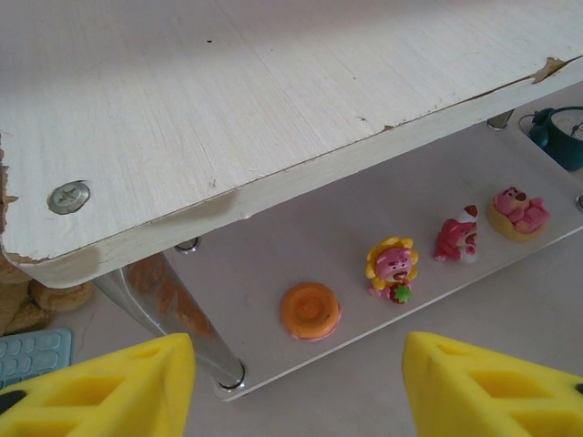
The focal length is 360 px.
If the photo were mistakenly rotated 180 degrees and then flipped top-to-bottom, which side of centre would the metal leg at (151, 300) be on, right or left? Right
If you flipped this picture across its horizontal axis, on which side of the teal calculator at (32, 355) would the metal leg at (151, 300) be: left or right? Right
